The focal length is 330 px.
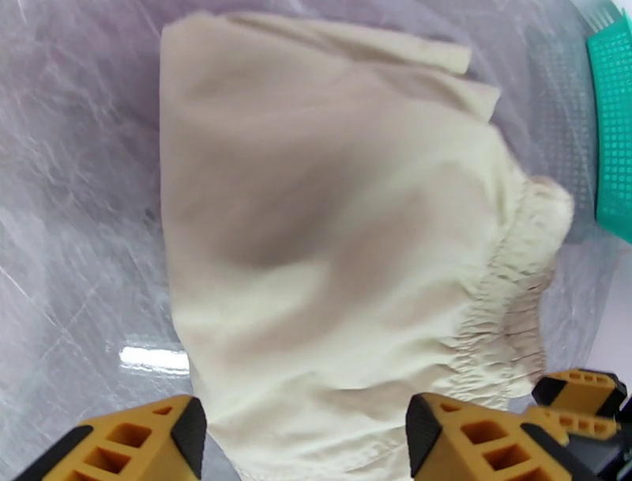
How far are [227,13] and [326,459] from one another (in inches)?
9.59

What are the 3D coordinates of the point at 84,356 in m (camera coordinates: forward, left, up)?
(0.147, 0.126, -0.061)

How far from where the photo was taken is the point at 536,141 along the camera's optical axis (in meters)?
0.228

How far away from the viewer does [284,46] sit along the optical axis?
137mm

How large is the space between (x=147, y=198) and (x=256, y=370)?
0.096 metres

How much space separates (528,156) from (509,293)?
5.60 inches

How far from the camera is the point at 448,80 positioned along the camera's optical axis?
16.3 cm

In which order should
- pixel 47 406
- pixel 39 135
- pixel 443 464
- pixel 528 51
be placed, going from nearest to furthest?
pixel 443 464 < pixel 39 135 < pixel 47 406 < pixel 528 51

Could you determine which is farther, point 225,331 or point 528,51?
point 528,51

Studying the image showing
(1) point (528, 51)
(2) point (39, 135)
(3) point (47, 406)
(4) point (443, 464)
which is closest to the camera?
(4) point (443, 464)

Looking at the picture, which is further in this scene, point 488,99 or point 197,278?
point 488,99

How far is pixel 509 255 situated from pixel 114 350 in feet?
0.726

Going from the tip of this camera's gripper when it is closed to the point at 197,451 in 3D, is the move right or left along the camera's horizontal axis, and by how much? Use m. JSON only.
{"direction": "left", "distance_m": 0.035}

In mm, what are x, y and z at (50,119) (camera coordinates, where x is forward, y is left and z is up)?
(119, 132, 66)

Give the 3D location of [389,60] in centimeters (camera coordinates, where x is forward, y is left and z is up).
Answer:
(16.6, -4.8, 10.9)

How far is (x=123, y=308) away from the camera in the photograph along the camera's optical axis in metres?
0.152

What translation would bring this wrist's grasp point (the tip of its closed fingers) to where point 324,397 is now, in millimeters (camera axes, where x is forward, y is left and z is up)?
(59, -6, -24)

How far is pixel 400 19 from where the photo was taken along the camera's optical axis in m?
0.168

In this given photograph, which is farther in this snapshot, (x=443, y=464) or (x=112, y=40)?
(x=112, y=40)

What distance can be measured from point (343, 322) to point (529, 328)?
5.26 inches

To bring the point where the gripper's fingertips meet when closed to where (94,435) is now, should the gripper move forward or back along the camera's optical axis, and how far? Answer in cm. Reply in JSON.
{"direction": "back", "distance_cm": 3.3}

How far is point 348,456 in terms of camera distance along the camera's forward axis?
15.3cm

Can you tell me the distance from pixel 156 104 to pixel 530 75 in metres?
0.302

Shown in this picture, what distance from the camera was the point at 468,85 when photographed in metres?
0.167

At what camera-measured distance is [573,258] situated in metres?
0.286

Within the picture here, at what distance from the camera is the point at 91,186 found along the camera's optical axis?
135 millimetres

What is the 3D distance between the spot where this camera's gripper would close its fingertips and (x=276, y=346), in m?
0.053
